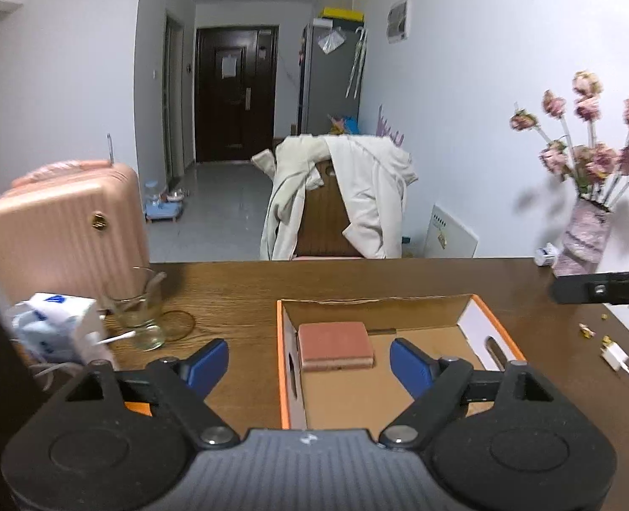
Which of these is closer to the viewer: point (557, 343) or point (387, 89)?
point (557, 343)
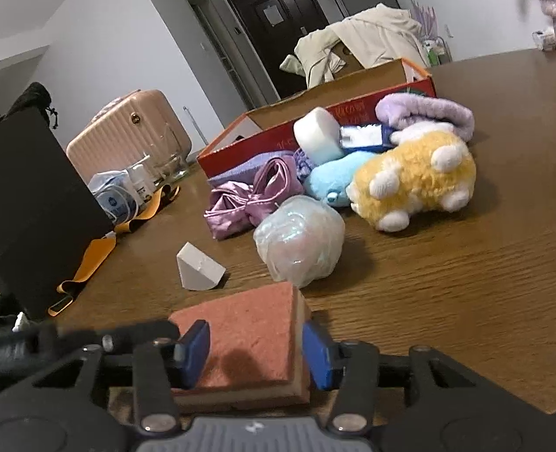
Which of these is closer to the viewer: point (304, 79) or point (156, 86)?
point (156, 86)
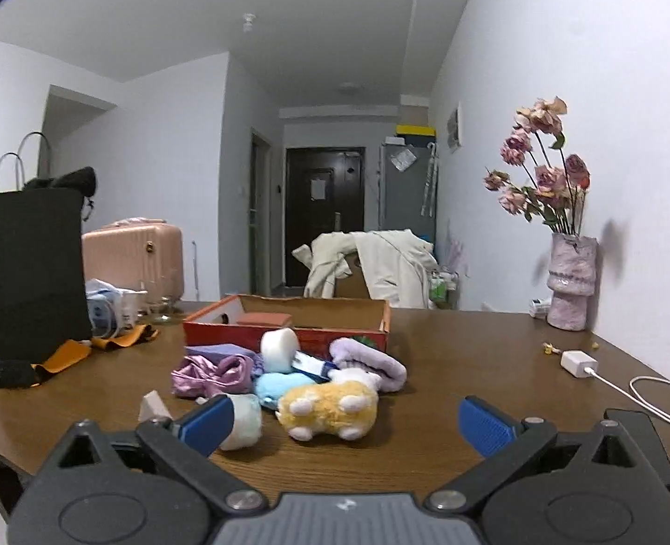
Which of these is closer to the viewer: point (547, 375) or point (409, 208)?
point (547, 375)
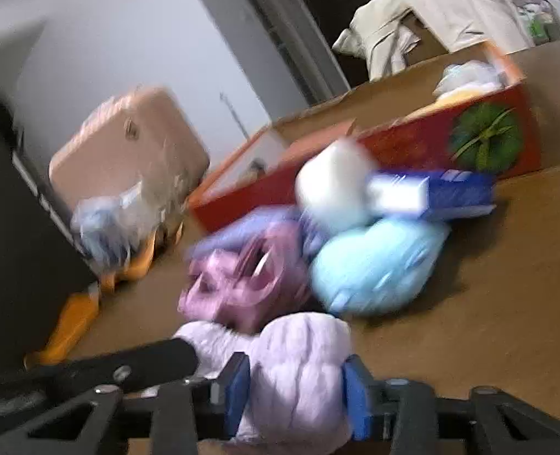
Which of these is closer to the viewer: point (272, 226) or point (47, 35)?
point (272, 226)
